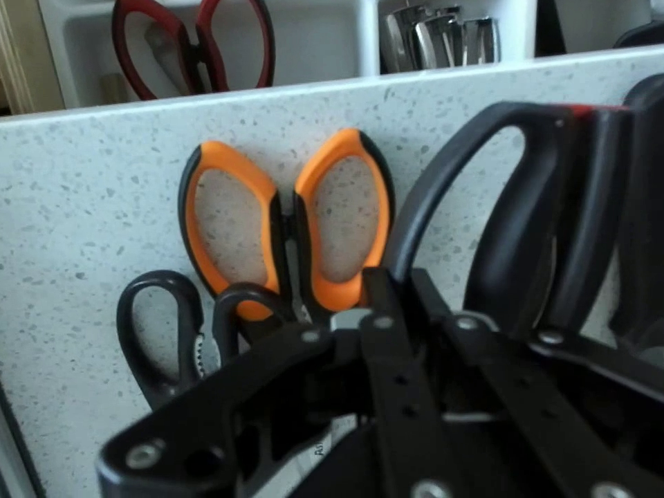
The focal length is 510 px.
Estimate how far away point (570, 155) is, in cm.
15.6
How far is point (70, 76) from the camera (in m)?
0.298
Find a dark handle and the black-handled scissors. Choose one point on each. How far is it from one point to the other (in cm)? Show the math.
Dark handle: at (649, 322), depth ≈ 24.4 cm
Black-handled scissors: at (160, 388), depth ≈ 24.1 cm
Gap in the image plane ≈ 23.6 cm
Depth gap = 24.4 - 24.1 = 0.3 cm
Straight-line distance = √(gap in the image plane² + depth gap²) = √(23.6² + 0.3²) = 23.6 cm
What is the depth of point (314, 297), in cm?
22.9
